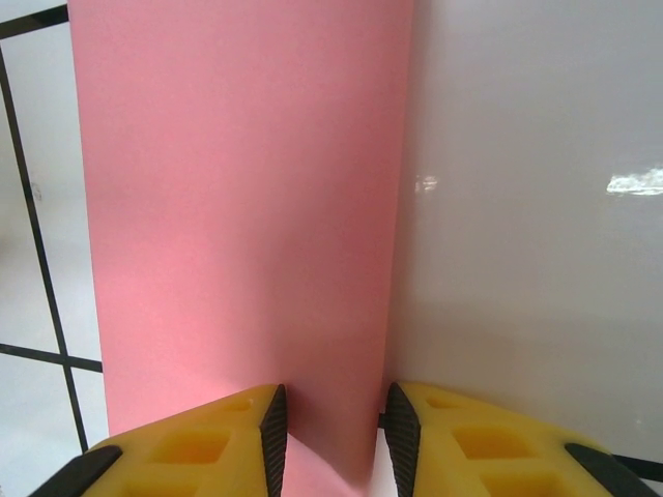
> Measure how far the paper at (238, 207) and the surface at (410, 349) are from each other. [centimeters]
5.0 cm
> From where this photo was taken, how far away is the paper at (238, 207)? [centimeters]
9.4 cm
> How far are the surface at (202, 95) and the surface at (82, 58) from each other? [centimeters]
4.0 cm
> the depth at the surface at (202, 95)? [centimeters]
9.1 cm
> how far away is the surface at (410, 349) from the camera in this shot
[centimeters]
8.9 cm
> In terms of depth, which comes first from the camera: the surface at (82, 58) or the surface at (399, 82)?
The surface at (399, 82)
